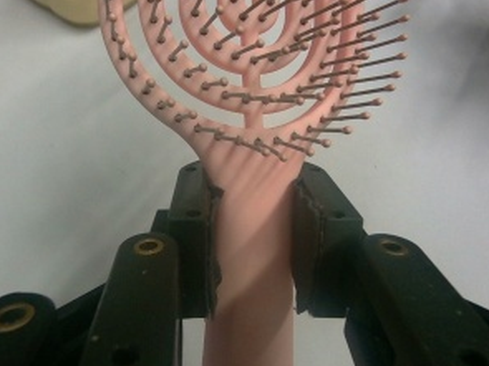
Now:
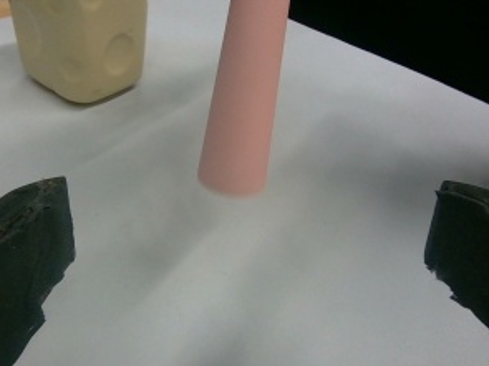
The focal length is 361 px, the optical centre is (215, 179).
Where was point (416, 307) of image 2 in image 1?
[472, 259]
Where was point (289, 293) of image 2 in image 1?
hidden
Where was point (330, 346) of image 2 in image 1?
hidden
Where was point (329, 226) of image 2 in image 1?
[380, 169]
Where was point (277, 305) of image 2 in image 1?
hidden
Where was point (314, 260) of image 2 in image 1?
[364, 212]
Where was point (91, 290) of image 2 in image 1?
hidden
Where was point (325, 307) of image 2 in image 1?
hidden
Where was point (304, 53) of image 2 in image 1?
out of view
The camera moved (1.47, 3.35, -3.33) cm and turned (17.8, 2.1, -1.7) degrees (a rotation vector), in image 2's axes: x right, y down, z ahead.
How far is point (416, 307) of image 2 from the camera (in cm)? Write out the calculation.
In image 1: (472, 259)
Lens distortion: small
Without the rotation = (472, 259) rotated by (-17.8, -2.1, 1.7) degrees = (480, 394)
Disparity in y = 394 − 307 = 87 px
Pixels from centre = 394 − 179 = 215 px
Depth = (focal length × move down − pixels from centre × move ahead) / disparity = (361 × 3.35 − 215 × (-3.33)) / 87 = (1209.35 − (-715.95)) / 87 = 1925.3 / 87 = 22.1 cm
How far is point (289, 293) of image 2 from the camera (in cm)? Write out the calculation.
In image 1: hidden, so can't triangulate
Estimated depth ≈ 20.8 cm
